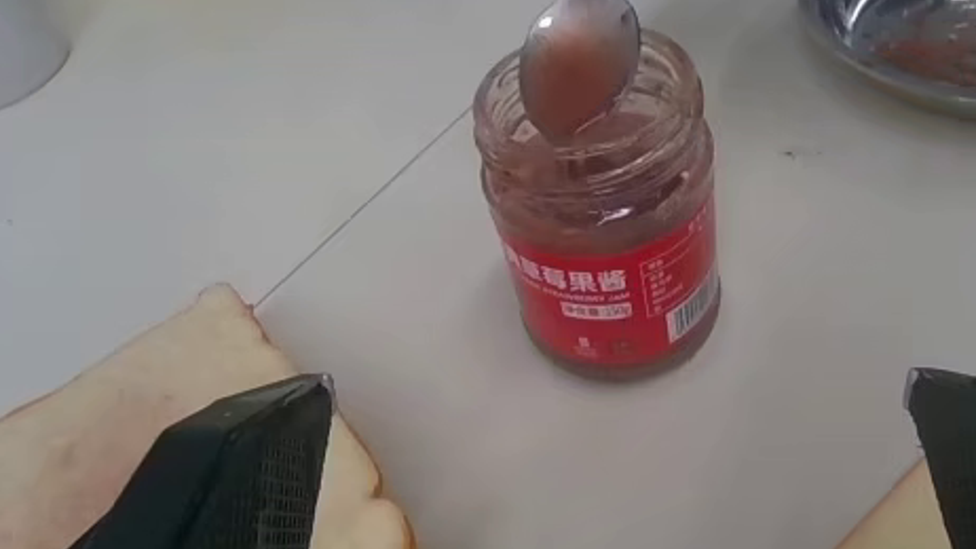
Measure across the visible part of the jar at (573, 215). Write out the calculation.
Real size ~ 5.4 cm
Edge pixels: (496, 229), (713, 192)
Size in pixels = sqrt((713 - 496)**2 + (229 - 192)**2) = 220 px
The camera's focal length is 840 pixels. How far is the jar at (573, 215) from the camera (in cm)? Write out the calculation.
Depth = focal length * real size / size in pixels = 840 * 5.4 / 220 = 20.6 cm
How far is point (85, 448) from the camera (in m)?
0.213
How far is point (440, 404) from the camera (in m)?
0.248
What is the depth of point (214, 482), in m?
0.070
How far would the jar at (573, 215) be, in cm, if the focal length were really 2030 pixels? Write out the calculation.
Depth = focal length * real size / size in pixels = 2030 * 5.4 / 220 = 49.8 cm
